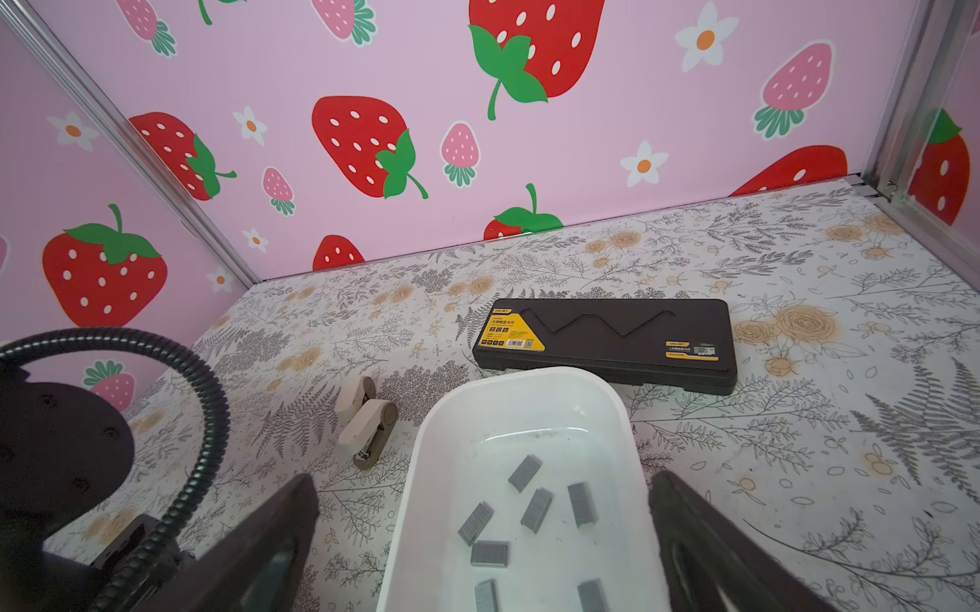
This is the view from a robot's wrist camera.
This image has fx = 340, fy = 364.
I need to know whether the stapler is less than 0.1 m from the hand's fingertips.
no
left or right of the jaws: the white tray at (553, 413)
right
In the direction the gripper is pointing, how far off is the white tray, in metres?
0.164
how far do the fingers have to go forward to get to the black case at (617, 338)
I need it in metres.
0.219
The black case at (617, 338) is on the left or the right of the end effector?
right
